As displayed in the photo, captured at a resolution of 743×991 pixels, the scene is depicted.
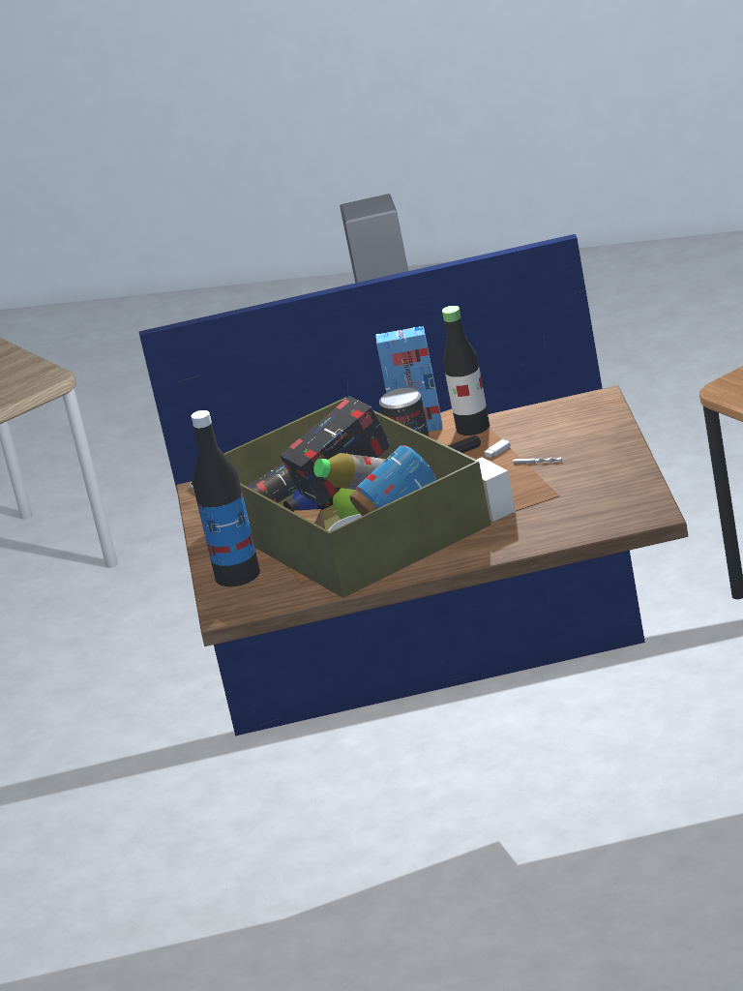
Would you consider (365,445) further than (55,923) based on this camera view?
No

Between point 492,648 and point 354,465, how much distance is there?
105.8 cm

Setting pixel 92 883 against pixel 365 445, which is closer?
pixel 365 445

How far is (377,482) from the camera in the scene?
205.05 inches

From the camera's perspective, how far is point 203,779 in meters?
6.104

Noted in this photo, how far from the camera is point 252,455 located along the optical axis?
5447 millimetres

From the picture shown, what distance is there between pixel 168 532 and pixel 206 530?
1.852m

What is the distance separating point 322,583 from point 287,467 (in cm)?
23.9

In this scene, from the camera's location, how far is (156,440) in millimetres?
7495

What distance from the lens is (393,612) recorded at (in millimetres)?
6152

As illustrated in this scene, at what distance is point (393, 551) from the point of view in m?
5.169

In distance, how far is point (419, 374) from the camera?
5.571 m

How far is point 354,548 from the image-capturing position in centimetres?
512.3

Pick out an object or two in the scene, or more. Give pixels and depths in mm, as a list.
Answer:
- bottle [222, 510]: 5182 mm

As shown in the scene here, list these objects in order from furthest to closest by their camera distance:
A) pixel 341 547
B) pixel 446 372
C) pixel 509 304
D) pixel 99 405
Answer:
pixel 99 405, pixel 509 304, pixel 446 372, pixel 341 547

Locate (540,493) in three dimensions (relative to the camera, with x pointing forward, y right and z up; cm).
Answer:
(533.7, 28.3, 0.4)

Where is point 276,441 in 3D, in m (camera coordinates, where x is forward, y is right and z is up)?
(5.467, -0.164, 0.092)

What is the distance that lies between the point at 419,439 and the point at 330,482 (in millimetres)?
185
